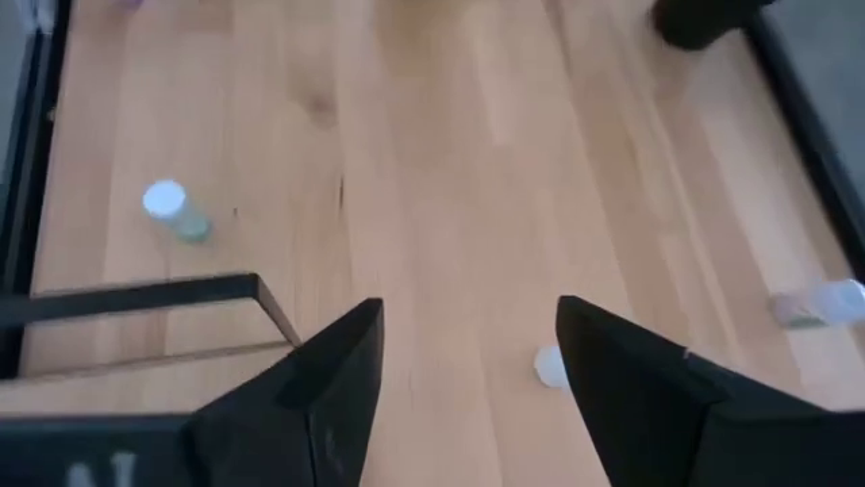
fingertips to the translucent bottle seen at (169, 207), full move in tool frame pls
Left 7.4 inches, down 1.0 inches, forward 7.4 inches.
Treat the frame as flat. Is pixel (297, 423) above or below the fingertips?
Below.
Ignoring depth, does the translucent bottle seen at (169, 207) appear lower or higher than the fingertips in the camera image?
Higher.
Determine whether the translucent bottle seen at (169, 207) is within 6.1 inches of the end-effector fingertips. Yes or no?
No.
